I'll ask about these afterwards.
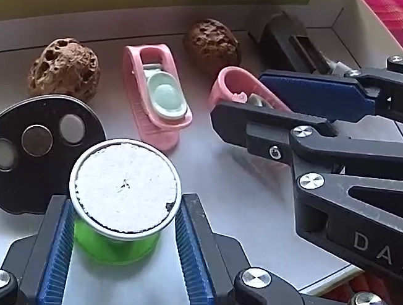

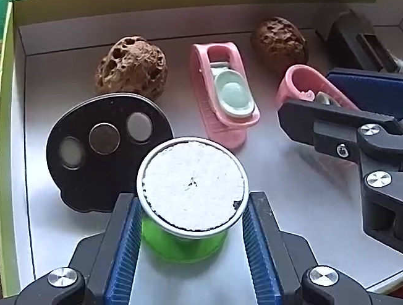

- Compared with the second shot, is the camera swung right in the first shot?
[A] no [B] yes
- B
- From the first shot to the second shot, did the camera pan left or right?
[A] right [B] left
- B
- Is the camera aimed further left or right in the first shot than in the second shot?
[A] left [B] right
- B
